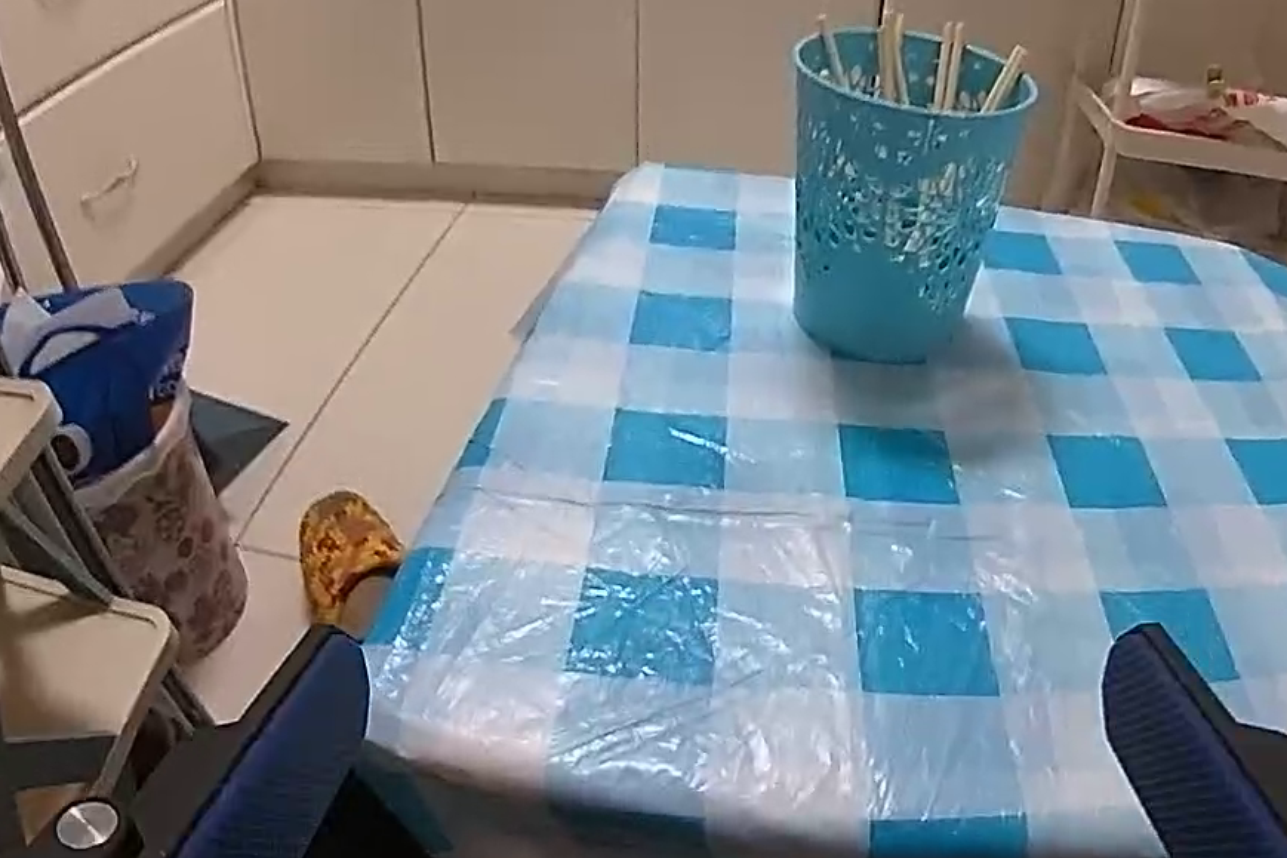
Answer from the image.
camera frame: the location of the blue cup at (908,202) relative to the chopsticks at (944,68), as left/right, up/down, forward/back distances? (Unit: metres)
left 0.035 m, down 0.092 m, back 0.057 m
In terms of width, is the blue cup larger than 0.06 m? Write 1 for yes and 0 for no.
1
